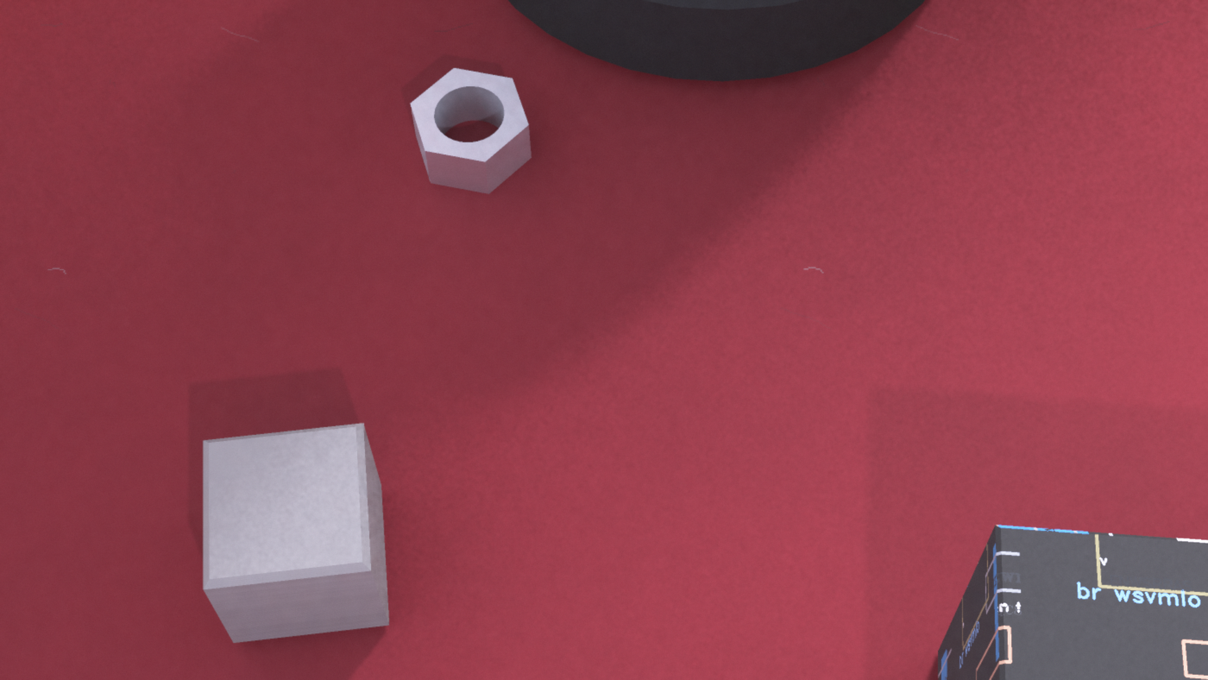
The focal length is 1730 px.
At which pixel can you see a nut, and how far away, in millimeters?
(465,105), 428 millimeters

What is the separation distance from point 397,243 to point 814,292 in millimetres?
100

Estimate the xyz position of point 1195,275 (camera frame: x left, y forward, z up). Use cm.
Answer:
(-13.9, 40.8, 1.5)

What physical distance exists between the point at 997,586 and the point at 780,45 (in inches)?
6.73

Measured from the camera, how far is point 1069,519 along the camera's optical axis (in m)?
0.377

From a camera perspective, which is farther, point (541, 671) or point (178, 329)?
point (178, 329)

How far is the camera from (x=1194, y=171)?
423 millimetres

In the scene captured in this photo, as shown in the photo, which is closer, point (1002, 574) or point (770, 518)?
point (1002, 574)

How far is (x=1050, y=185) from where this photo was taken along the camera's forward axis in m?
0.421

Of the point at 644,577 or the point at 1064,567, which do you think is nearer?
the point at 1064,567

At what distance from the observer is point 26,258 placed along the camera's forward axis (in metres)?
0.414

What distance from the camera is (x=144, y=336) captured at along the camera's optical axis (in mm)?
403

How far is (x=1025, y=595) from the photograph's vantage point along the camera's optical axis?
29.8cm

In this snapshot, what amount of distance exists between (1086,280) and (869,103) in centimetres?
7.1

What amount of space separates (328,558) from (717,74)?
16.5 cm

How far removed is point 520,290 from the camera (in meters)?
0.408

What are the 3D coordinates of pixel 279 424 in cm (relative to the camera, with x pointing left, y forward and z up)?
(7.3, 39.1, -1.9)

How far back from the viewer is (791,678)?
360mm
